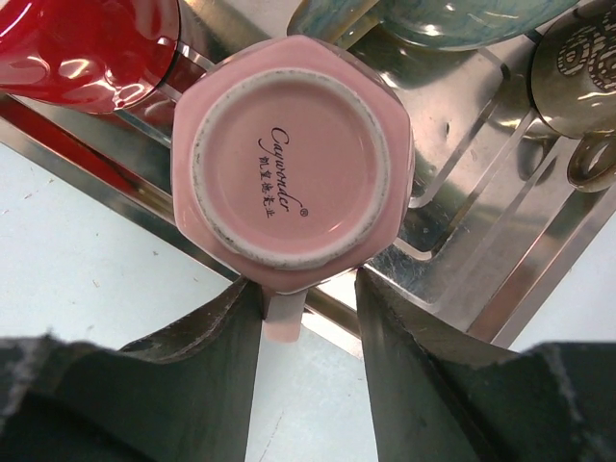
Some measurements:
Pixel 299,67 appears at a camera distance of 87 mm.
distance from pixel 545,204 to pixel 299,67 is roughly 185 mm
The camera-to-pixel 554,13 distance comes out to 139 mm.
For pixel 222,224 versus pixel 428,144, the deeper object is pixel 428,144.
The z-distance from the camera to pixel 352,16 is 139 mm.
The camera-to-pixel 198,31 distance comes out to 189 mm.
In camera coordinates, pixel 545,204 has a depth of 212 mm.
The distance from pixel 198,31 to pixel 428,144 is 133 mm.
